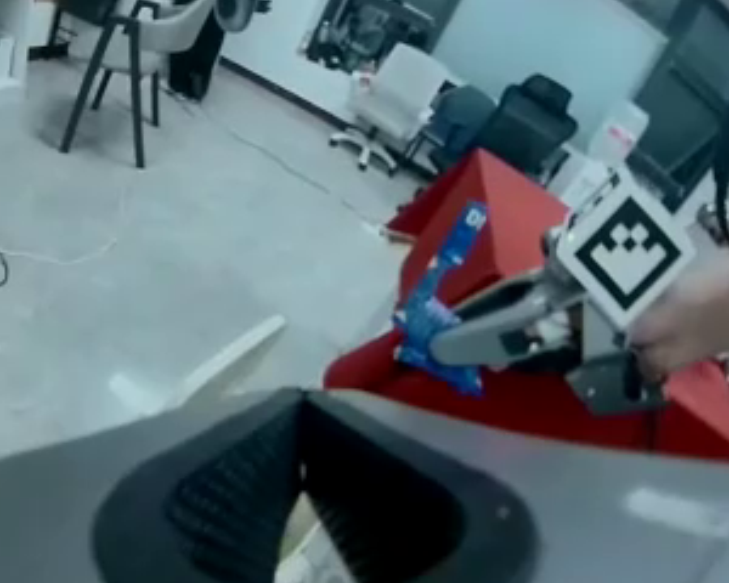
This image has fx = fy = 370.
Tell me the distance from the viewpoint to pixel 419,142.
2.67 m
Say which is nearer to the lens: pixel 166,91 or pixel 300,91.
pixel 166,91
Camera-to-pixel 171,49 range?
1.04 m
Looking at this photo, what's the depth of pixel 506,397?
0.45 m
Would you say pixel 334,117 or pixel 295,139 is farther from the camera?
pixel 334,117
